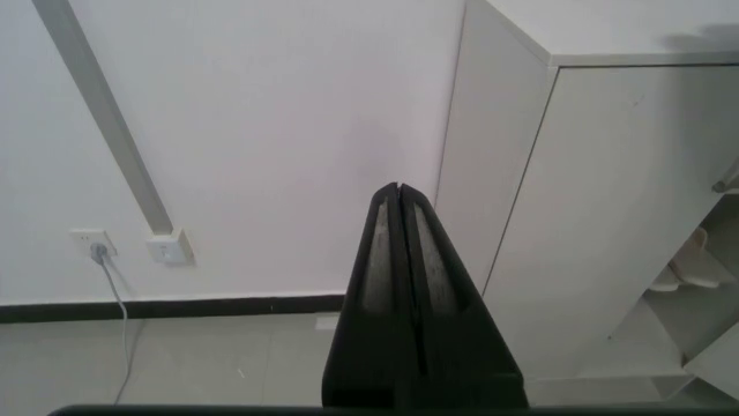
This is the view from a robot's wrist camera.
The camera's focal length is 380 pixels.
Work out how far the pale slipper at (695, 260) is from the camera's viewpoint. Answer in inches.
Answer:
Depth: 24.7 inches.
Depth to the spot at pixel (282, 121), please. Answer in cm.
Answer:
59.4 centimetres or so.
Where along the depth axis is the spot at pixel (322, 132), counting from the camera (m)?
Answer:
The depth is 0.609 metres.
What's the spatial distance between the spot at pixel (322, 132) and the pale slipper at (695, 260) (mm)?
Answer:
Just about 652 millimetres.
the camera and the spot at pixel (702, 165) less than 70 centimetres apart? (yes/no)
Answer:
Yes.
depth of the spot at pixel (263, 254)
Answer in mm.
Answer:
794 millimetres from the camera.
